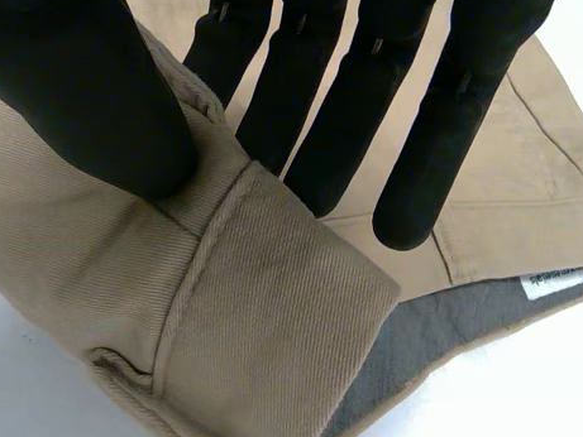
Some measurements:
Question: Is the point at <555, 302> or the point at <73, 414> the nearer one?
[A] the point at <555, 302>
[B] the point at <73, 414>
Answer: [B]

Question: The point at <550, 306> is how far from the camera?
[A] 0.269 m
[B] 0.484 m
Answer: [A]

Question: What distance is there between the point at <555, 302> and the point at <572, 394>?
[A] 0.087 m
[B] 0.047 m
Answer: [B]

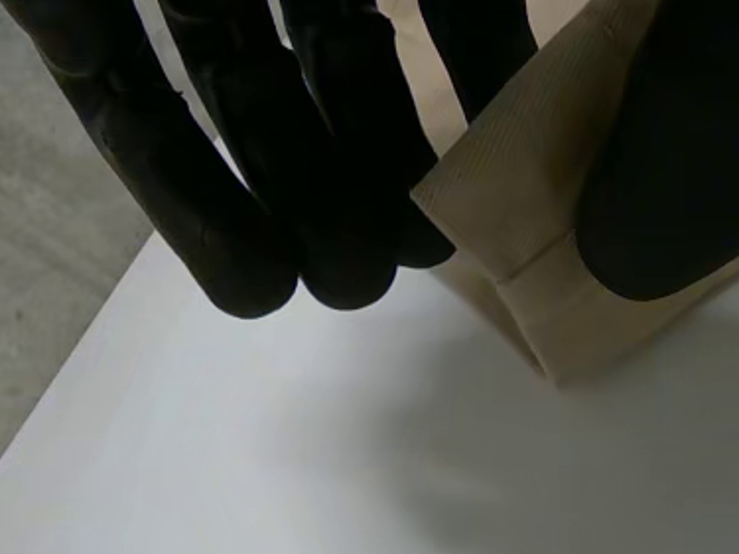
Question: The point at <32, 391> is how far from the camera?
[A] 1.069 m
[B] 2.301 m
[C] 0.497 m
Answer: [C]

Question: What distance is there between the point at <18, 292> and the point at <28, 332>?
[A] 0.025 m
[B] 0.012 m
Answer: [A]

